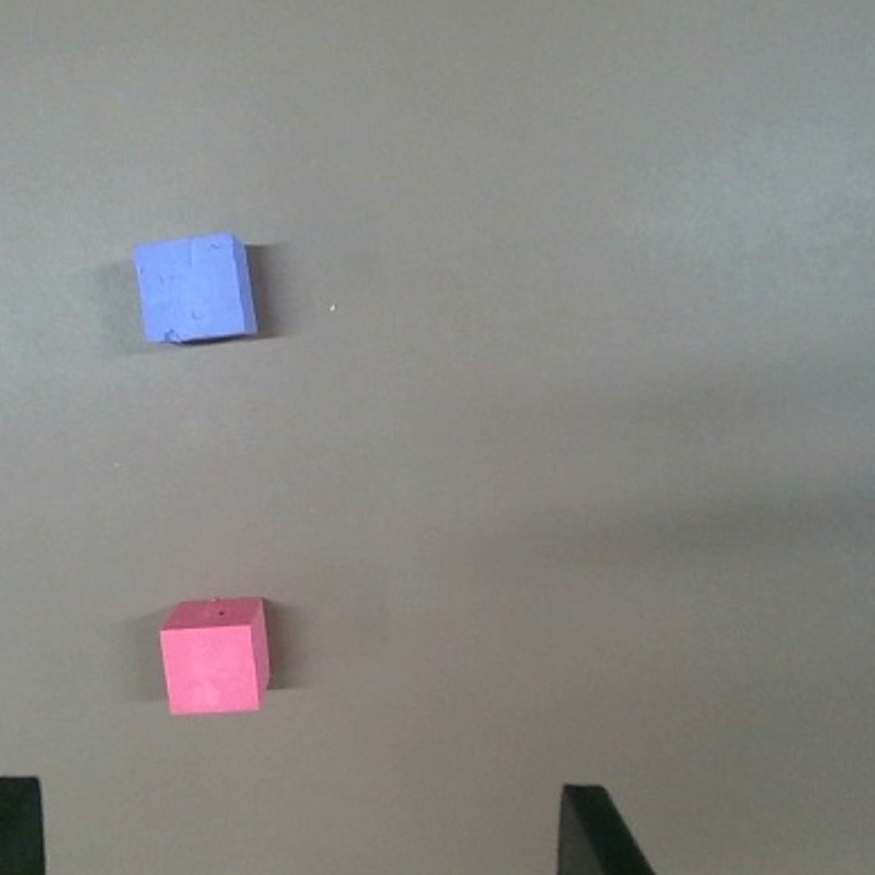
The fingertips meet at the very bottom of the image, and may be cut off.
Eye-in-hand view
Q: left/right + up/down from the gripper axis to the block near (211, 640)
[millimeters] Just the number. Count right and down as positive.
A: -85, 63
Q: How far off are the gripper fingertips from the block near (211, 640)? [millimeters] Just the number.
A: 414
